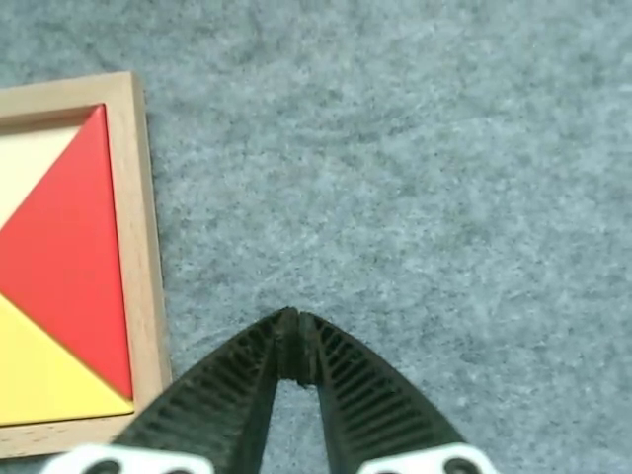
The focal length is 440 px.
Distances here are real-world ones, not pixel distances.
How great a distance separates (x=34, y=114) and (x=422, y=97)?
0.428 feet

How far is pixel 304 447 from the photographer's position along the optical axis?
14.6 centimetres

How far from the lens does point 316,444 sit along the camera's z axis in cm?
14.6

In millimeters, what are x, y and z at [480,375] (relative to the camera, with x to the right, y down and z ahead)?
(49, 45, 144)

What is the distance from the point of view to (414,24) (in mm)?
155

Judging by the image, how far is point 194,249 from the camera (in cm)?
15.1

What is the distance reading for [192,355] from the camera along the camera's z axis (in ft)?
0.489

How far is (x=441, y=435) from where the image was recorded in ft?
0.264

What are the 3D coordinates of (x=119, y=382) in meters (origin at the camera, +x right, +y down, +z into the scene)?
(-0.065, 0.045, 0.140)

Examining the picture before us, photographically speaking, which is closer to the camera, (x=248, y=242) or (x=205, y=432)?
(x=205, y=432)

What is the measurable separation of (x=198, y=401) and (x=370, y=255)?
77 millimetres

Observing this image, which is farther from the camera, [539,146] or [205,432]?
[539,146]

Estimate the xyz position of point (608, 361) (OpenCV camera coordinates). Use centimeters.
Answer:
(9.0, 4.0, 14.2)

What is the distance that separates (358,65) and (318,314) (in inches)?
3.41

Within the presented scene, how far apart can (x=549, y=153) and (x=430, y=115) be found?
0.042m

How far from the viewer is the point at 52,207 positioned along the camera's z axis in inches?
5.71

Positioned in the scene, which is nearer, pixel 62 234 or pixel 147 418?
pixel 147 418

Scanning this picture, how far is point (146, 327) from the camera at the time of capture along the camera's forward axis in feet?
0.464

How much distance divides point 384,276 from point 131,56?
117 mm

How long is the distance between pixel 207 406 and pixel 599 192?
5.36 inches

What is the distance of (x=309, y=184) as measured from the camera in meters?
0.151
